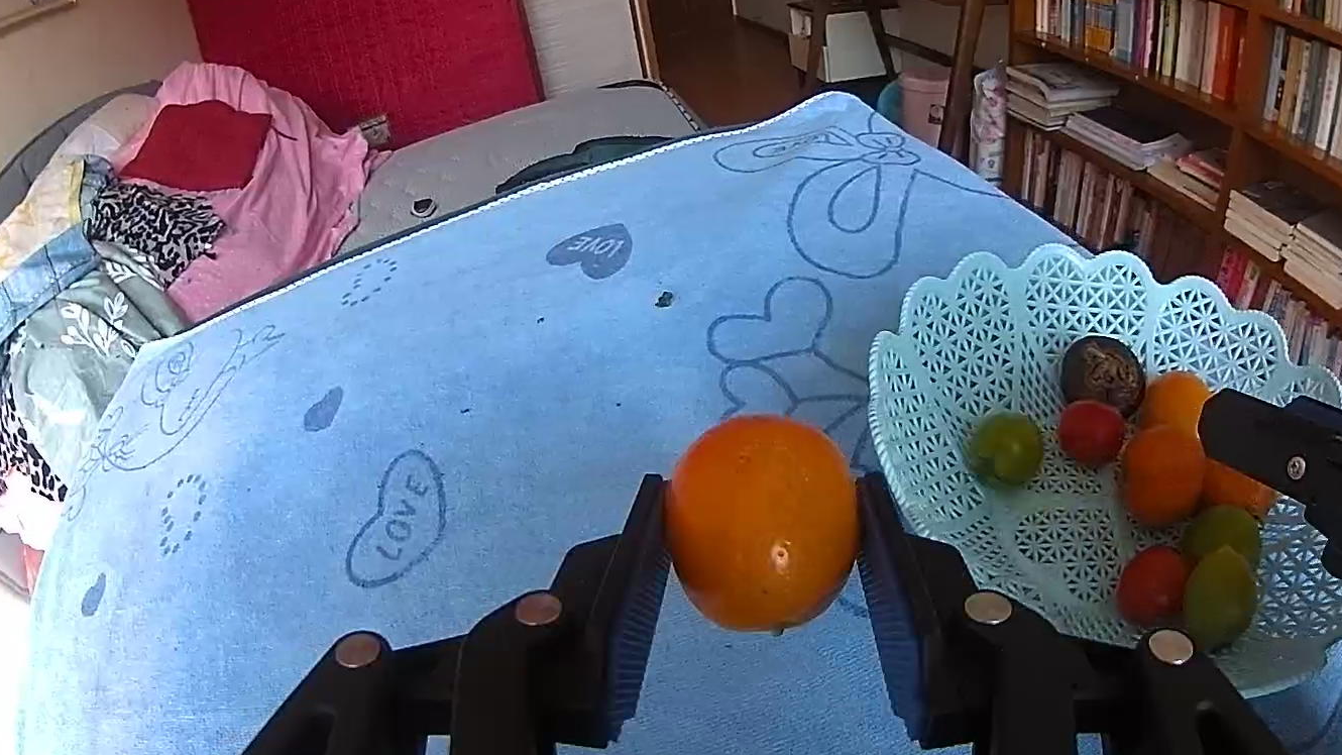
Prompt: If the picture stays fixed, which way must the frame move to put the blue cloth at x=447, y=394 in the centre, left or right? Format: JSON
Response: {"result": "left"}

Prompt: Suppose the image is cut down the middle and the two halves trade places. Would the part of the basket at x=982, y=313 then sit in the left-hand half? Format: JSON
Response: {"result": "yes"}

